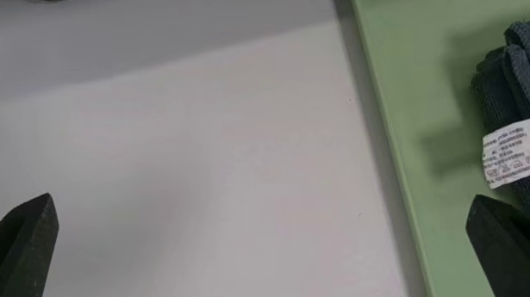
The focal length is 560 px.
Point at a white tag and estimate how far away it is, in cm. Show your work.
Pixel: (519, 157)
Opposite edges: (507, 126), (523, 177)
Apparent size = √((523 - 507)² + (177 - 126)²) = 53 px
Real size ≈ 2.4 cm
Depth = focal length × real size / apparent size = 560 × 2.4 / 53 = 25.4 cm
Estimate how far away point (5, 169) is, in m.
0.305
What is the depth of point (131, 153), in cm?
30.0
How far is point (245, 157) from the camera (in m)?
0.295
